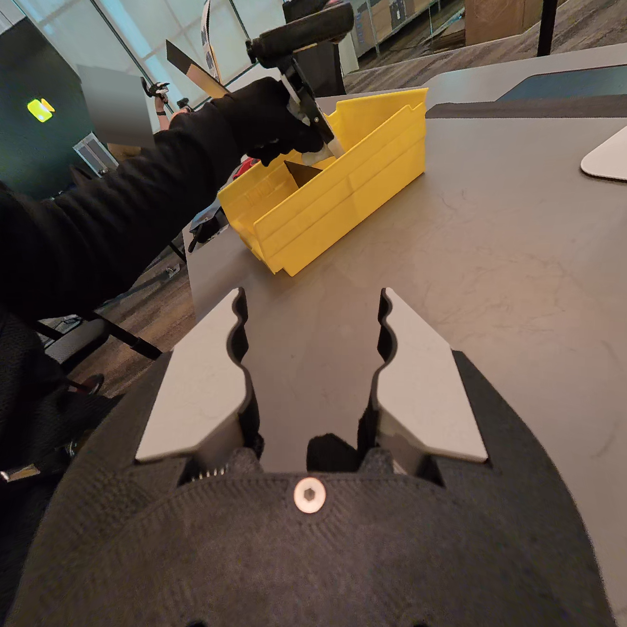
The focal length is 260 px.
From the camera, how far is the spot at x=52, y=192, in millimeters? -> about 2767 millimeters
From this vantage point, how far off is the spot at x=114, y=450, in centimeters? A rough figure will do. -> about 6 centimeters
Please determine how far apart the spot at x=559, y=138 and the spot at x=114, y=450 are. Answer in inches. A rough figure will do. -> about 20 inches
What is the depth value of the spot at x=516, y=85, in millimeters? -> about 444 millimeters
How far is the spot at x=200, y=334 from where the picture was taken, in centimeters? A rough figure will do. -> about 10 centimeters
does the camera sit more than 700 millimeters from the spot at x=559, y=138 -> no
